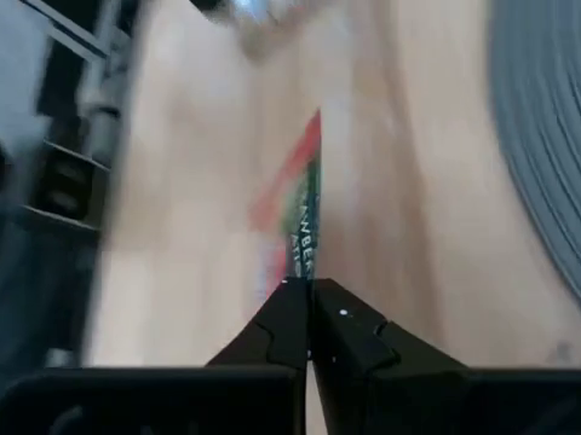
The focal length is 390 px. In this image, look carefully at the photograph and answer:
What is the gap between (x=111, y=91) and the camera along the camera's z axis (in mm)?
290

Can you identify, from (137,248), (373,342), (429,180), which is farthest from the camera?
(137,248)

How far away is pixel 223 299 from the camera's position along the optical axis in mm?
172

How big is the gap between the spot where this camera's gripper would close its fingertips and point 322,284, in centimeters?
1.2

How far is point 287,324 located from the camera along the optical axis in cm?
7.4

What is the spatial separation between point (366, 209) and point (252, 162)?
0.065 m

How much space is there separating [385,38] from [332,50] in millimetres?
25

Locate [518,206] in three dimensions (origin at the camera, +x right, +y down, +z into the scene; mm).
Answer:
(69, -3, 122)

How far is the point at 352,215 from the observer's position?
5.95 inches

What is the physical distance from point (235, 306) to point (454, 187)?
0.097 m

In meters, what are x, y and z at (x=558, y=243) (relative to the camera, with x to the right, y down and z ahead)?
(0.075, 0.007, 0.114)

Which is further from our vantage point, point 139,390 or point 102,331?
point 102,331

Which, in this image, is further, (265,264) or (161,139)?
(161,139)

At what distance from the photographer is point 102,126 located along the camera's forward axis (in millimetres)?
274

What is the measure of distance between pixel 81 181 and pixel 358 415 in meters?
0.216

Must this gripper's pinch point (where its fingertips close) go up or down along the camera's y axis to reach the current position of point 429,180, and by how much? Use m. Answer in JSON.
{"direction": "up", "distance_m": 0.032}

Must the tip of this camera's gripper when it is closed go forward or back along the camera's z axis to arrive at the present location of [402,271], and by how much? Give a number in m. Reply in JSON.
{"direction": "forward", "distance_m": 0.025}

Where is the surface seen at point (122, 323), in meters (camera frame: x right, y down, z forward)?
(-0.089, 0.056, 0.202)

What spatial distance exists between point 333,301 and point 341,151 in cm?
8.9

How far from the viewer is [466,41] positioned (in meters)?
0.149

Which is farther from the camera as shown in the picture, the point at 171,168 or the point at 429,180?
the point at 171,168

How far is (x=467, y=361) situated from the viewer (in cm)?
11.7

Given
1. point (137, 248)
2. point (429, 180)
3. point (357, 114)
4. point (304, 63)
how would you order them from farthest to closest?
point (137, 248) → point (304, 63) → point (357, 114) → point (429, 180)

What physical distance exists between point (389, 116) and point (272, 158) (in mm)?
55

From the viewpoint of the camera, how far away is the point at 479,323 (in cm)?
11.8

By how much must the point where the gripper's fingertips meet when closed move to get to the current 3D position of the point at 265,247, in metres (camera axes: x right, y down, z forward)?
(-0.015, -0.007, 0.059)

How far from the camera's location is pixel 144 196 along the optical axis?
0.741 ft
